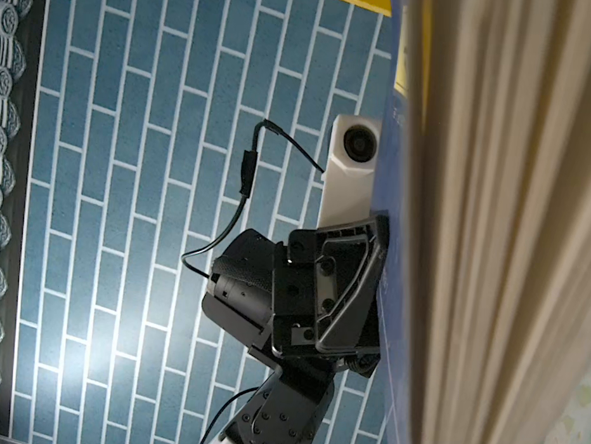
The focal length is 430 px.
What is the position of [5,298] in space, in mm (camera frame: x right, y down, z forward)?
(-430, 120, 841)

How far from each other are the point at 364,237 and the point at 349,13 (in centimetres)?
47.2

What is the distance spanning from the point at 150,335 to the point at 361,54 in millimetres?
521

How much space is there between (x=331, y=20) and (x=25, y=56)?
0.435 metres

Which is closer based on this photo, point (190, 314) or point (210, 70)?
point (210, 70)

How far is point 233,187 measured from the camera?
2.295ft

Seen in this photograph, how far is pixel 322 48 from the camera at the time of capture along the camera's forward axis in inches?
25.10

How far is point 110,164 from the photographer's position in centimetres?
75.5

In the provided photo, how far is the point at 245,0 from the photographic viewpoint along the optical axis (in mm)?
667

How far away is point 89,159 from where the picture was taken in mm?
765

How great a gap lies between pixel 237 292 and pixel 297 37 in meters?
0.436

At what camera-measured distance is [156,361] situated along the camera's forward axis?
775 millimetres

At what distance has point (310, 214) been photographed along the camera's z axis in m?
0.667

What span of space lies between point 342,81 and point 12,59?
0.467 metres

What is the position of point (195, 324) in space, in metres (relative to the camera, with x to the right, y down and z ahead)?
(-0.145, 0.155, 0.746)

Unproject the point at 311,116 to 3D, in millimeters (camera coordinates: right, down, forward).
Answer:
(31, -138, 652)

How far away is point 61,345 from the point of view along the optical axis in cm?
82.3

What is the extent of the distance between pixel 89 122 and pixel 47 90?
0.217ft

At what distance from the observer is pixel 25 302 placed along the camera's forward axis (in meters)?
0.831
